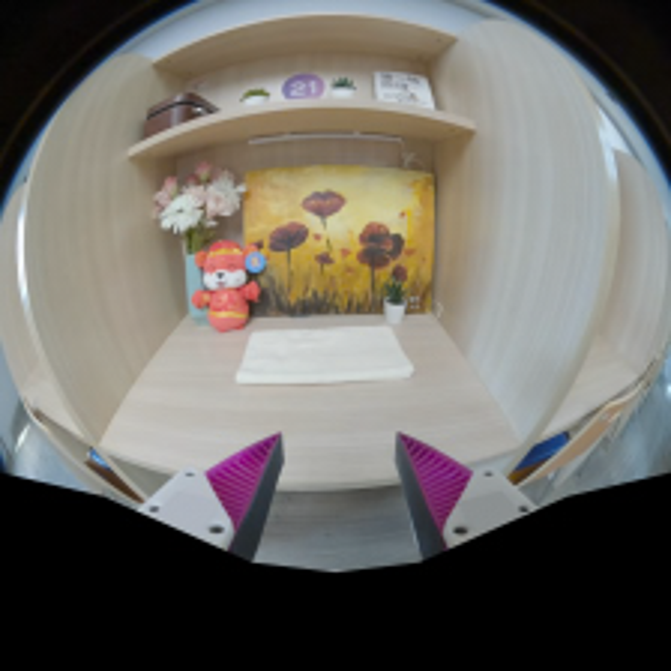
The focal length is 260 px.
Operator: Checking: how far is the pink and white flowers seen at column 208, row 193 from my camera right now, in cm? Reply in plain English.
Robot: I'd say 48.7 cm.
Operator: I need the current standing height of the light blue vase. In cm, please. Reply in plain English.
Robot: It stands 18.9 cm high.
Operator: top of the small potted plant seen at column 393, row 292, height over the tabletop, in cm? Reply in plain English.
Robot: Its top is 11.3 cm up.
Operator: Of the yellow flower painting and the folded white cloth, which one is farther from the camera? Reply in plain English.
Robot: The farther one is the yellow flower painting.
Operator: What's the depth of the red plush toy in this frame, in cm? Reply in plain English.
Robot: The camera is 58.4 cm from the red plush toy.
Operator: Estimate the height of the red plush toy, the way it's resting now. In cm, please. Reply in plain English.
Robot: Its top is 19.9 cm up.
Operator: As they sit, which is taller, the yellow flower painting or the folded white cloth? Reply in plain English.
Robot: The yellow flower painting is taller.
